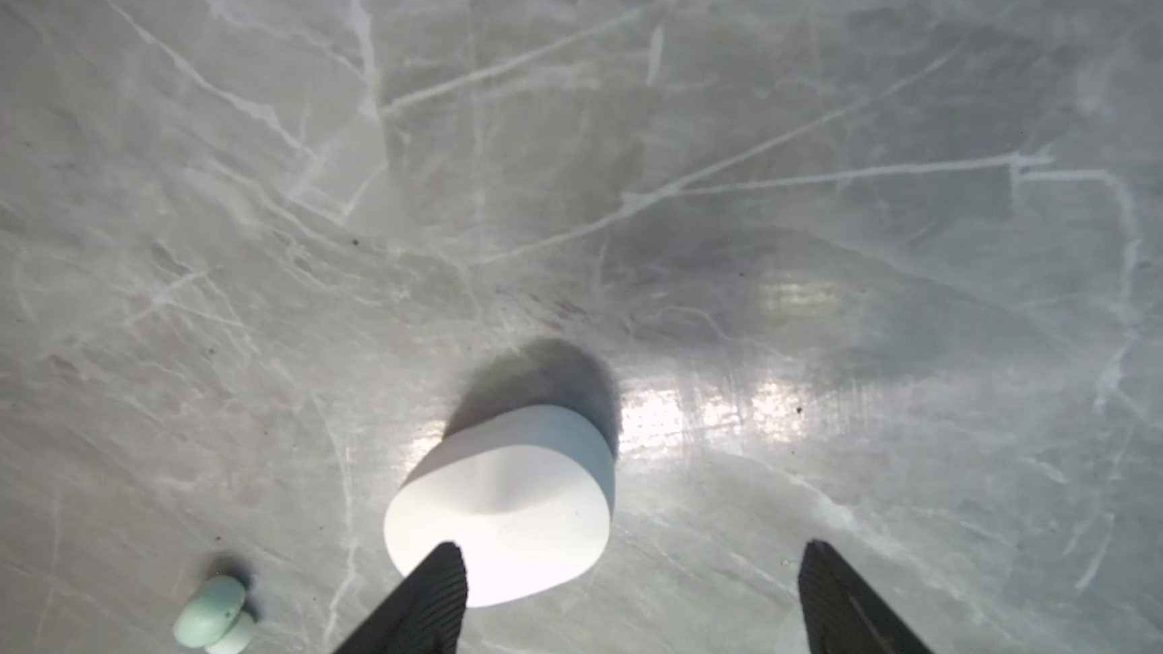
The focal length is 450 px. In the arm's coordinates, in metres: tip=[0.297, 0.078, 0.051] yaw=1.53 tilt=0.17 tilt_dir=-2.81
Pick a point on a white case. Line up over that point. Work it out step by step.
White case: at (500, 510)
Spot straight below the gripper: (635, 447)
Offset right in the picture ≈ -0.031 m
Offset up in the picture ≈ 0.000 m
Picture right, in the arm's axes = (cos(yaw), sin(yaw)) = (cos(1.53), sin(1.53)) = (0.041, 0.999)
Picture up, in the arm's axes = (-sin(yaw), cos(yaw)) = (-0.999, 0.041)
Move = offset right · picture right + offset up · picture up = -0.031 · (0.041, 0.999) + 0.000 · (-0.999, 0.041) = (-0.001, -0.031) m
New position = tip + move = (0.297, 0.078) + (-0.001, -0.031) = (0.296, 0.047) m
Distance to move = √((-0.001)² + (-0.031)²) = 0.031 m
Lined up before the move (within 0.02 m)? 0.031 ≥ 0.02, so no
